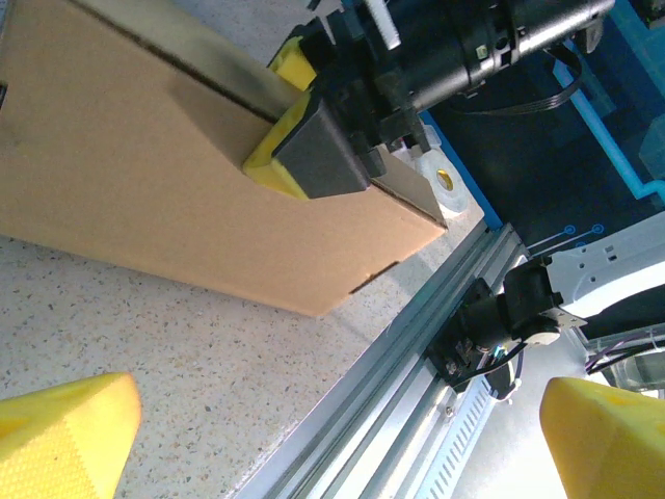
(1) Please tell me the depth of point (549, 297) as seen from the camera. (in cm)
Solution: Approx. 43.2cm.
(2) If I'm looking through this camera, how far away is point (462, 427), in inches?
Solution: Approx. 18.7in.
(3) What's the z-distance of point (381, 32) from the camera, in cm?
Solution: Approx. 18.5cm.
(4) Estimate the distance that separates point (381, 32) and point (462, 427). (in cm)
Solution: Approx. 44.5cm.
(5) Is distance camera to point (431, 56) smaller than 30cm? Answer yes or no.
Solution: Yes.
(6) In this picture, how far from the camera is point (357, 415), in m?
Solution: Approx. 0.394m.
